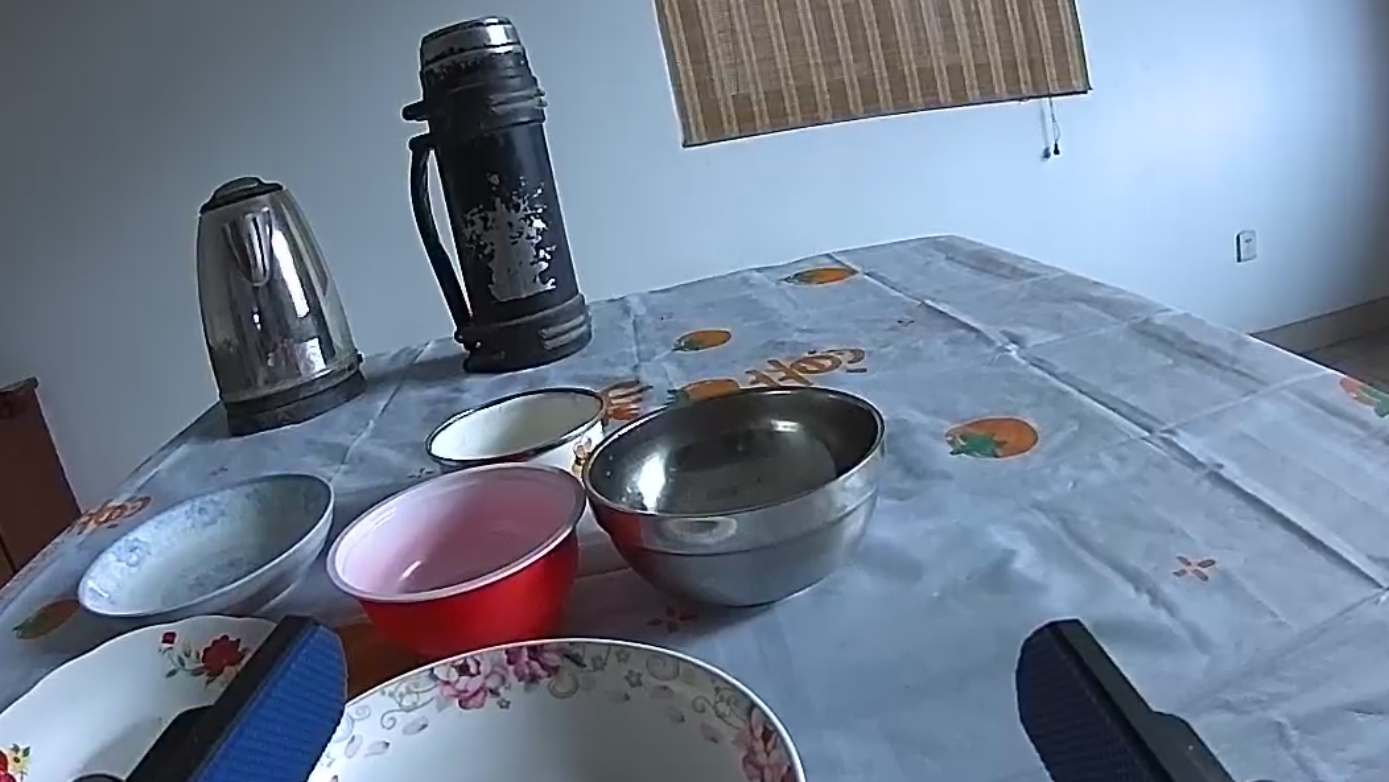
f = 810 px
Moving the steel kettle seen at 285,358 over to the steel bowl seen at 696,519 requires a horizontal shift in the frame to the right.
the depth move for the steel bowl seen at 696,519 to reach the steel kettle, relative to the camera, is farther
